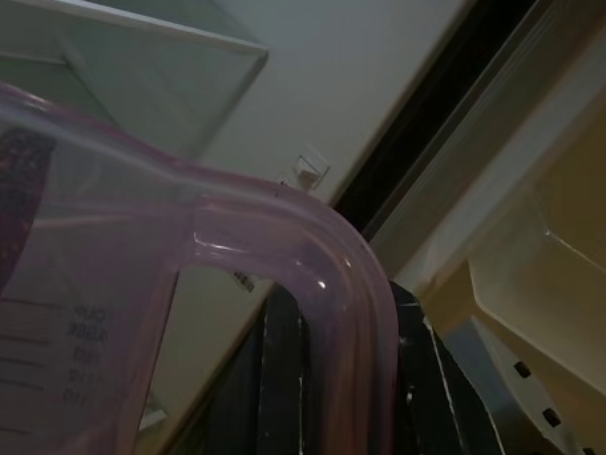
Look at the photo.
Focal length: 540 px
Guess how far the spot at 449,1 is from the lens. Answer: Estimated at 34.5 cm.
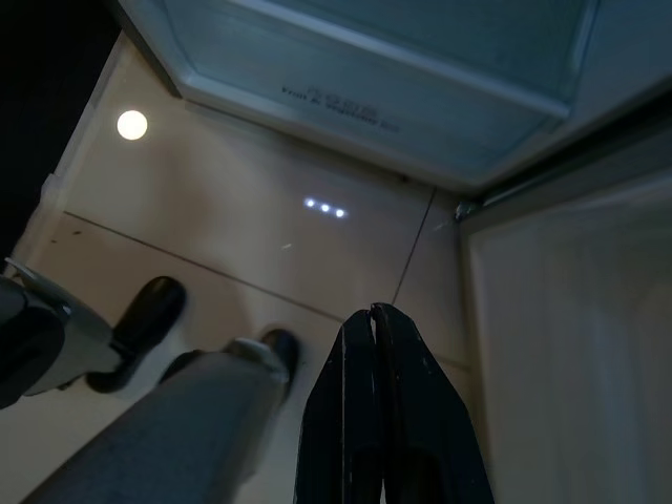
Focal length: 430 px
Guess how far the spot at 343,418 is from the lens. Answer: Estimated at 6.8 cm.
